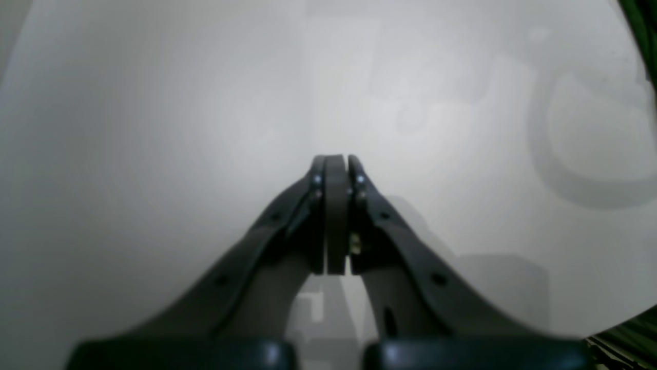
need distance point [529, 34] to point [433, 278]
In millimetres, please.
181

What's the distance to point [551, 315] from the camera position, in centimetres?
16.0

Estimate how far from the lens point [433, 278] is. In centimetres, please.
6.3

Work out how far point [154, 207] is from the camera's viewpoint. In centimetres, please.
18.8

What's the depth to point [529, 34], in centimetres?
16.7

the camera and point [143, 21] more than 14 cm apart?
yes

